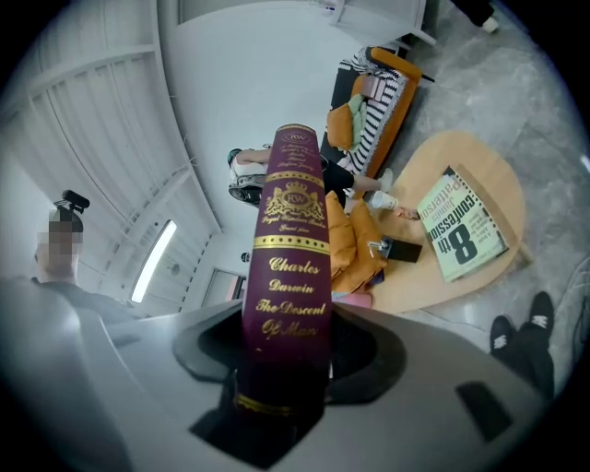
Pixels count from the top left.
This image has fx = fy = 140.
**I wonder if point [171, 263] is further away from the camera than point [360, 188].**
Yes

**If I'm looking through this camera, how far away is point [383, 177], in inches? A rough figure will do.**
46

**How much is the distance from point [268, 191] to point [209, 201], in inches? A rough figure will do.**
130

